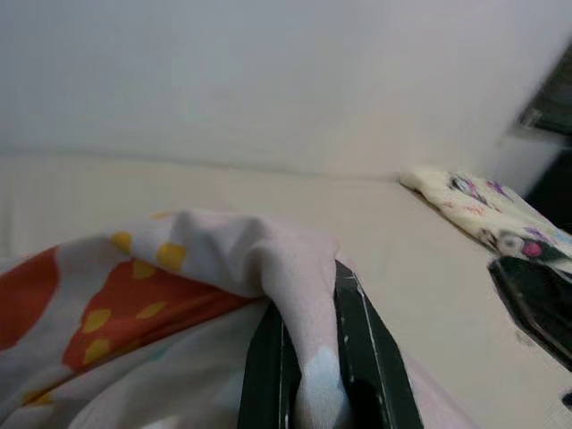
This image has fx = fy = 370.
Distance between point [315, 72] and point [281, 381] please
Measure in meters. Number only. 1.002
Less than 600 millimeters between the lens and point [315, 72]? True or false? False.
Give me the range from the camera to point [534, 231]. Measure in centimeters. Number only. 127.3
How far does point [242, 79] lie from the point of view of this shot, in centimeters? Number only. 91.1
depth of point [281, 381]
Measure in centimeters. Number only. 6.5
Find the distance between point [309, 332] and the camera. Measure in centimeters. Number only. 7.0
